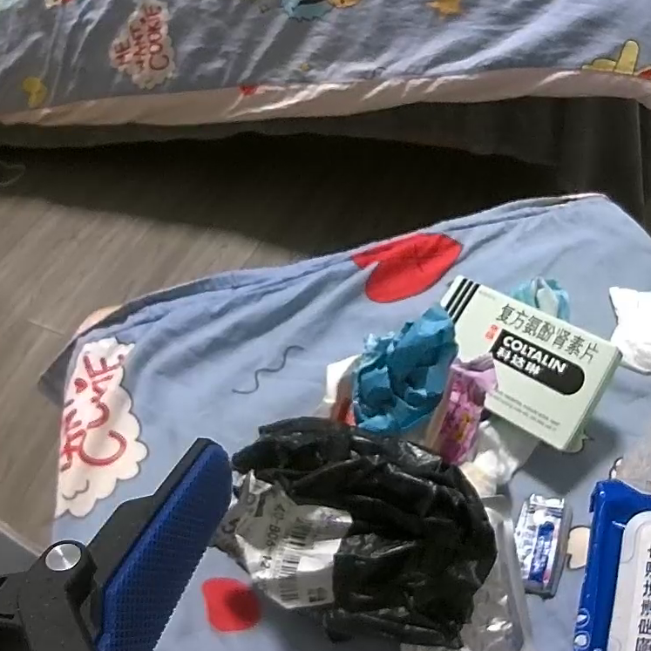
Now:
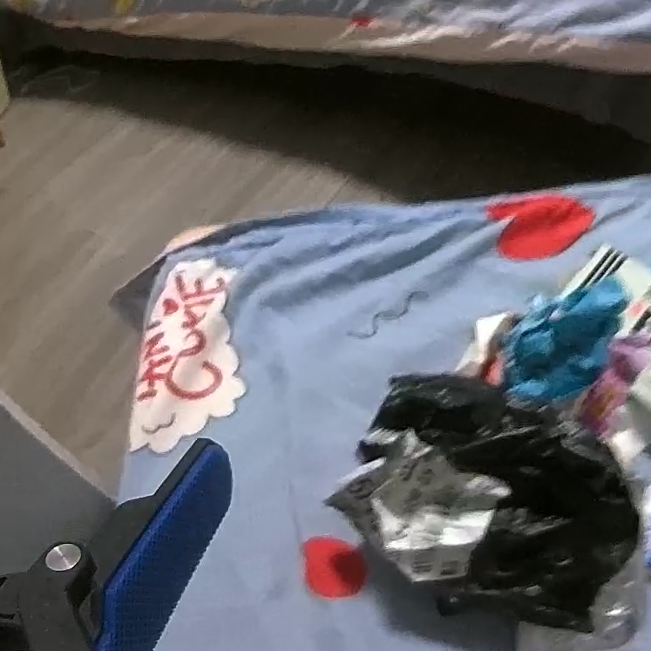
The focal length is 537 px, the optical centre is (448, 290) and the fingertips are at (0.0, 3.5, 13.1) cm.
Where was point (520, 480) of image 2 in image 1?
[356, 507]
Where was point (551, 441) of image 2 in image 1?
[377, 469]
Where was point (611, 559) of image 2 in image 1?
[468, 576]
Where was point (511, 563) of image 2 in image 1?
[371, 587]
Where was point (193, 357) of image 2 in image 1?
[99, 428]
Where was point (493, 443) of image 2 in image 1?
[325, 475]
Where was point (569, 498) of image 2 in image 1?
[409, 521]
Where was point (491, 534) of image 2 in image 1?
[341, 560]
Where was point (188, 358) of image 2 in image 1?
[95, 429]
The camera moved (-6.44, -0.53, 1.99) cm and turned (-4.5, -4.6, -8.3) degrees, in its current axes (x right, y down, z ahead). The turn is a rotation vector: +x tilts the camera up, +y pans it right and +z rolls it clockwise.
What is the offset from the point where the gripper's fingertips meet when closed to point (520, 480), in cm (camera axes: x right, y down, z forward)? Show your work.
Same point in image 1: (356, 507)
Lens distortion: too large to triangulate
Estimated depth ~ 21.7 cm
Right of the camera ~ 3.1 cm
Down from the camera ~ 8.0 cm
From the fingertips = (right, down, depth) - fingertips = (3.1, 8.0, 21.7) - (0.0, 3.5, 13.1) = (3.1, 4.5, 8.6) cm
Would closing now pinch that exact spot? no
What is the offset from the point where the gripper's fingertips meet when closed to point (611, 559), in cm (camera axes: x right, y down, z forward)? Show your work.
Same point in image 1: (468, 576)
Lens distortion: too large to triangulate
Estimated depth ~ 21.3 cm
Right of the camera ~ 7.4 cm
Down from the camera ~ 12.1 cm
From the fingertips = (right, down, depth) - fingertips = (7.4, 12.1, 21.3) - (0.0, 3.5, 13.1) = (7.4, 8.6, 8.2) cm
Would closing now pinch that exact spot? no
